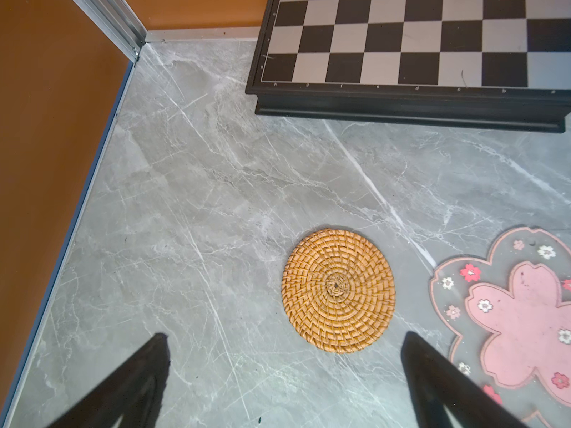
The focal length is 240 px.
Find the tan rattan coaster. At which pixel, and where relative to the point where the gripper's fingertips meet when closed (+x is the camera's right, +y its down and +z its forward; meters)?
(338, 291), offset (0.052, 0.020, 0.138)

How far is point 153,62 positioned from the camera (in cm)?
35.9

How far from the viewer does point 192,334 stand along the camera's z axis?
10.10 inches

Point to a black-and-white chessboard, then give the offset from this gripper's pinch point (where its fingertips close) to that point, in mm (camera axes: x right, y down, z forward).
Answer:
(423, 48), offset (138, -203, 141)

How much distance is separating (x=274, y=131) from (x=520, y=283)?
27.7cm

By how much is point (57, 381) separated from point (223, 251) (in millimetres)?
235

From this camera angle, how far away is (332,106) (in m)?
0.267

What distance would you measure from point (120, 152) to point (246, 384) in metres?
0.318

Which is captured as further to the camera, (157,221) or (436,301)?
(157,221)

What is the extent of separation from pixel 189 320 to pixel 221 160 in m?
0.175

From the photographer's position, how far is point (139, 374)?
0.077 m

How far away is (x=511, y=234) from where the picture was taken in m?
0.218

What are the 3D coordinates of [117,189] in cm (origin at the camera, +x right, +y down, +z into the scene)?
(-22.3, -3.0, 32.0)

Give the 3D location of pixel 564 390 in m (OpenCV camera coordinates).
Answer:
(0.216, 0.128, 0.188)

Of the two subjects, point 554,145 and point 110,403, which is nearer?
point 110,403

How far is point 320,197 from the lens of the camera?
26.2 centimetres

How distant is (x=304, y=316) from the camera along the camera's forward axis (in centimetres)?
23.2

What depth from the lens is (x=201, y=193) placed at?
292mm

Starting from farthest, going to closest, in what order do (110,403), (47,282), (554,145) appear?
(47,282)
(554,145)
(110,403)
